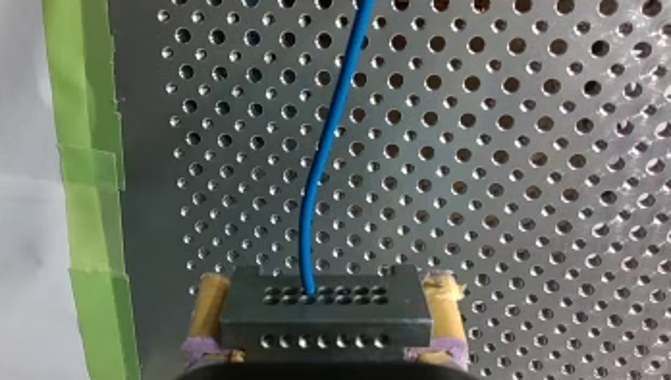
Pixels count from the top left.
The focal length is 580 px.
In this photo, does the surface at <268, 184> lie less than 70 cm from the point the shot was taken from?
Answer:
Yes.
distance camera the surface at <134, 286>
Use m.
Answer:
0.400 m.
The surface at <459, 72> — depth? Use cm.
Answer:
30.9 cm.
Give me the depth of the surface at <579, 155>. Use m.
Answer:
0.323 m.
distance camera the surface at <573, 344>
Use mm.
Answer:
371 mm.
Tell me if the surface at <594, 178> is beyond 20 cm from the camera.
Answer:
Yes.
